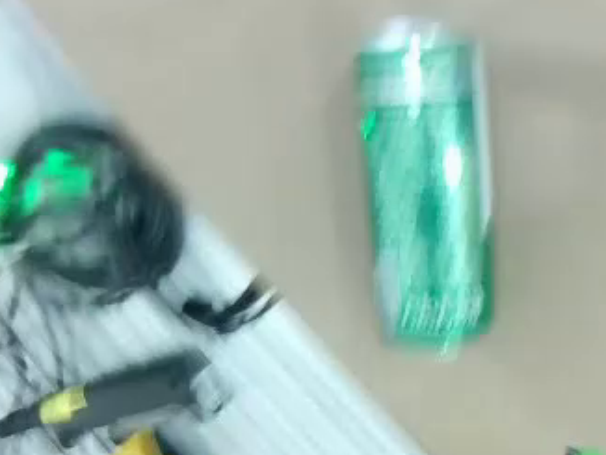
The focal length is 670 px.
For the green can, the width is 4.7 cm.
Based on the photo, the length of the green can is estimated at 14.0 cm.
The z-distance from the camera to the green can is 24.3 cm.
